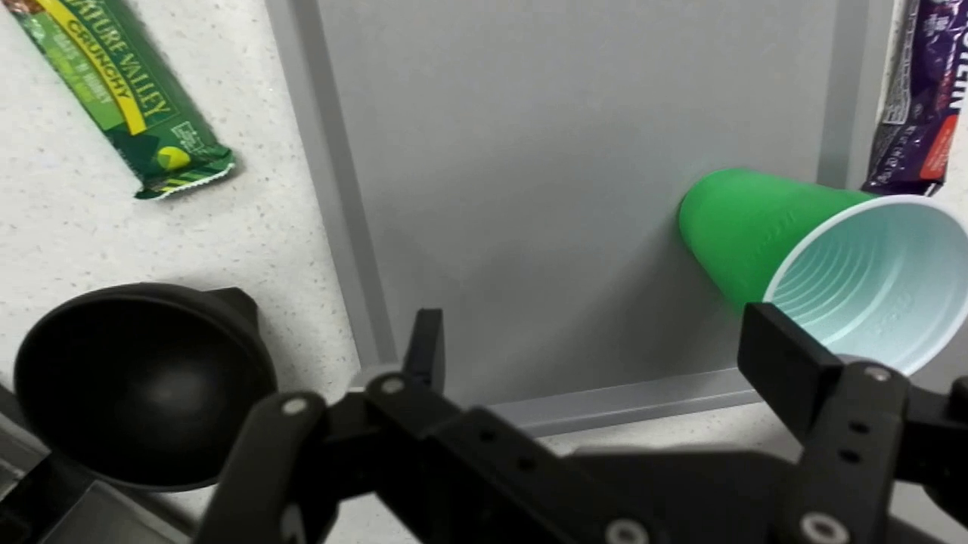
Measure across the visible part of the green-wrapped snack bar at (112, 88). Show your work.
Actual size ≈ 4.2 cm
Edge pixels: (84, 108), (159, 57)
Size in the image = √((159 - 84)² + (108 - 57)²) = 91 px
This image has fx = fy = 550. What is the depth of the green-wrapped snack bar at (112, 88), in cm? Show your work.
Depth = focal length × actual size / size in the image = 550 × 4.2 / 91 = 25.4 cm
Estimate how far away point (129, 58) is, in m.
0.251
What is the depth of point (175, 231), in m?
0.307
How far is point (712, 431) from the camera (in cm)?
40.3
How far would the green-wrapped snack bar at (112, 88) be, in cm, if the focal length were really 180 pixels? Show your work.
Depth = focal length × actual size / size in the image = 180 × 4.2 / 91 = 8.3 cm
